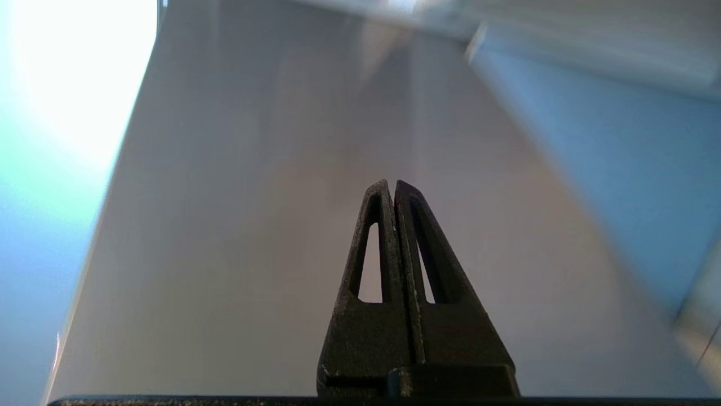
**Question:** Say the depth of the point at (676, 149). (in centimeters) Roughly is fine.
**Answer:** ~67 cm

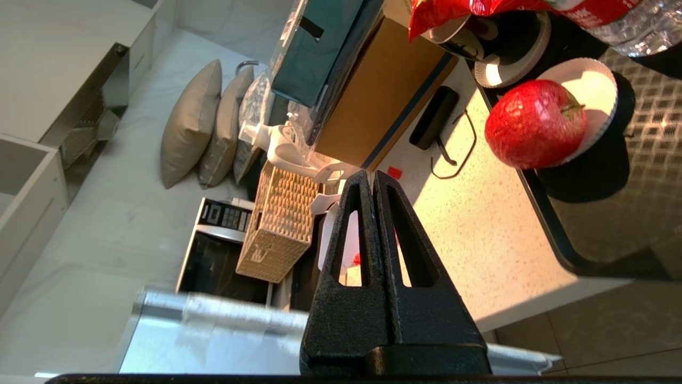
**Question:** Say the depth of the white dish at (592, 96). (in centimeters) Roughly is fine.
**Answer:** ~31 cm

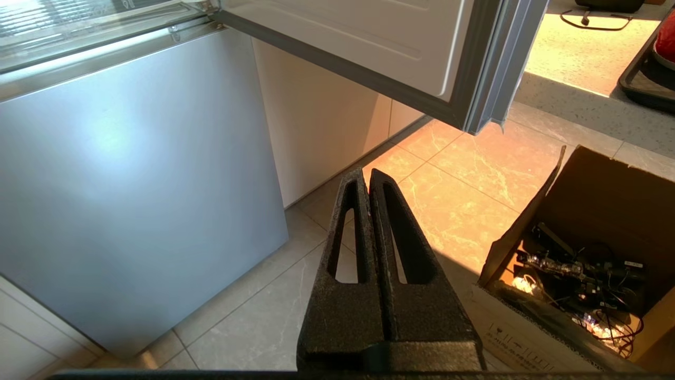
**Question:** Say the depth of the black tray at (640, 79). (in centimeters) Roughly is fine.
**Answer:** ~40 cm

